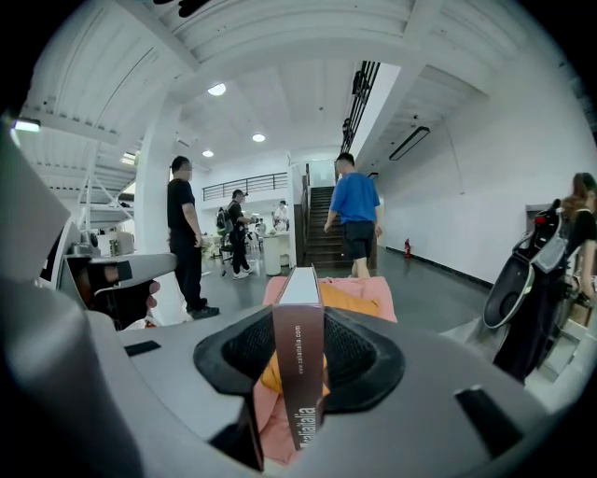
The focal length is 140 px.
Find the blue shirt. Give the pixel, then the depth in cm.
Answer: (354, 216), 134 centimeters
